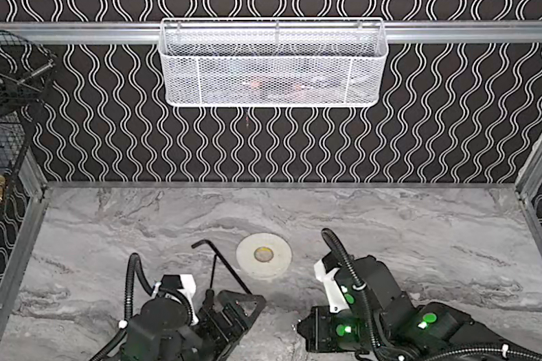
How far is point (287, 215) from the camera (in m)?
1.17
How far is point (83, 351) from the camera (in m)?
0.96
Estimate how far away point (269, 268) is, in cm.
106.8
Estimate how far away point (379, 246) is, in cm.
111.2
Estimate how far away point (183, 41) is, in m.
0.94
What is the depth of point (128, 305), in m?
0.60
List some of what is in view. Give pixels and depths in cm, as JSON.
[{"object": "white wire basket", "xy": [298, 64], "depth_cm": 61.7}, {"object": "black hex key", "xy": [205, 241], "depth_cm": 111.6}, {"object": "white tape roll", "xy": [264, 257], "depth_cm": 109.1}]
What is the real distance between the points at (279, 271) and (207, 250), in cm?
16.4
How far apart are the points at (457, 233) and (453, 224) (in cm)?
2.3
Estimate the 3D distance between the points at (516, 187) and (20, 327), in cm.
115.5
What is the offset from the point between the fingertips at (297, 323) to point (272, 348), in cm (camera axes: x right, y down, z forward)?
-3.6, 6.9, 13.9
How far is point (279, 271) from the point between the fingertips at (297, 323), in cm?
24.5
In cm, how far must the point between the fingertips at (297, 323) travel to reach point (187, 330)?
26.4
